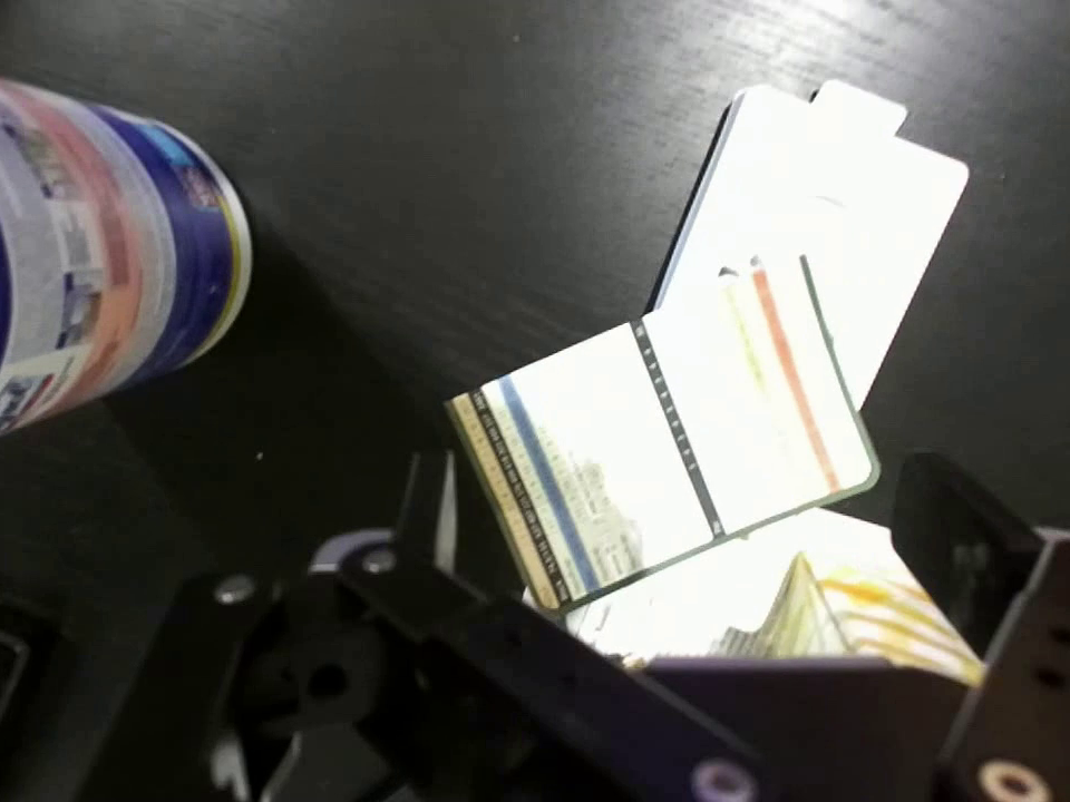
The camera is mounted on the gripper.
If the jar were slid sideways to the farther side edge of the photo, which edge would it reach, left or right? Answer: right
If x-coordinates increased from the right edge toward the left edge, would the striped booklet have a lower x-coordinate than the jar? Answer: yes
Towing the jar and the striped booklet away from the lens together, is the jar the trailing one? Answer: yes
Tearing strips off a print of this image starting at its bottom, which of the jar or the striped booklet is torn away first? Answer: the striped booklet
